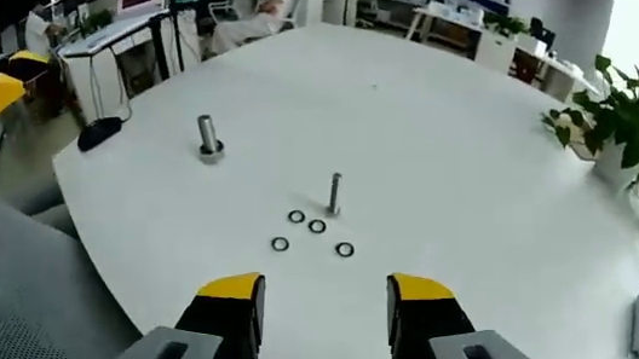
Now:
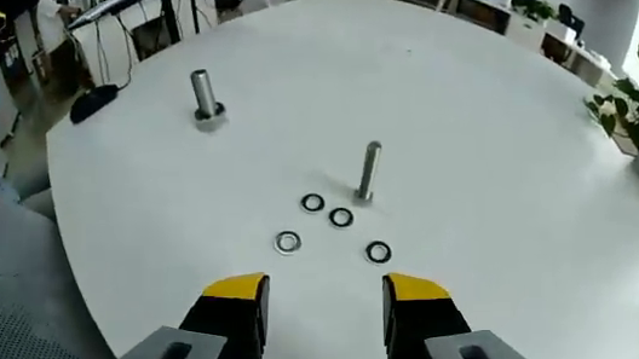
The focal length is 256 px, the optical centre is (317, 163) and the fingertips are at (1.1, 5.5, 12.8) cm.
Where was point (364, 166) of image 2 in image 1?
[332, 189]
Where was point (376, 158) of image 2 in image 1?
[339, 185]
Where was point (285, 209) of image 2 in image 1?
[275, 221]
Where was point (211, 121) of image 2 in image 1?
[213, 156]
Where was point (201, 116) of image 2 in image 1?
[204, 151]
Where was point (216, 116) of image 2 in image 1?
[217, 152]
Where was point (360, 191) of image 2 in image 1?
[330, 207]
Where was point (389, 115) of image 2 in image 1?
[364, 143]
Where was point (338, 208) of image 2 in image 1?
[314, 220]
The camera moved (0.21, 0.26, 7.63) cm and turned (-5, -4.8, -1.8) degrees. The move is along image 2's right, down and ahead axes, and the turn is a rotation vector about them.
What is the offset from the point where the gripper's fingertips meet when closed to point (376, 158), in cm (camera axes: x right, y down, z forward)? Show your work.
In image 1: (339, 185)
Lens distortion: small
With the camera's turn undone = (339, 185) rotated by (5, 4.8, 1.8) degrees = (360, 164)
Parallax in x = 360 − 376 = -16 px
Pixels from centre = 360 − 317 = 43 px
Depth = (focal length × move right − pixels from centre × move ahead) / parallax = (256 × 0.21 − 43 × 7.63) / (-16) = (53.76 − 328.09) / (-16) = -274.33 / (-16) = 17.1 cm
Right of the camera ≈ 4.1 cm
Down from the camera ≈ -0.3 cm
From the fingertips = (right, down, depth) − fingertips = (4.1, -0.3, 17.1) − (1.1, 5.5, 12.8) = (3.0, -5.8, 4.3) cm
Would closing now pinch that exact spot? no
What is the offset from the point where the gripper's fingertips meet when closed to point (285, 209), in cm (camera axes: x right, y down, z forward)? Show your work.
In image 1: (275, 221)
Lens distortion: too large to triangulate
Depth by eye ≈ 19.5 cm
Right of the camera = (x − centre x) × depth / focal length = (285 − 317) × 19.5 / 256 = -2.4 cm
Down from the camera = (y − centre y) × depth / focal length = (209 − 163) × 19.5 / 256 = 3.5 cm
From the fingertips = (right, down, depth) − fingertips = (-2.4, 3.5, 19.5) − (1.1, 5.5, 12.8) = (-3.5, -2.0, 6.7) cm
Would closing now pinch that exact spot? no
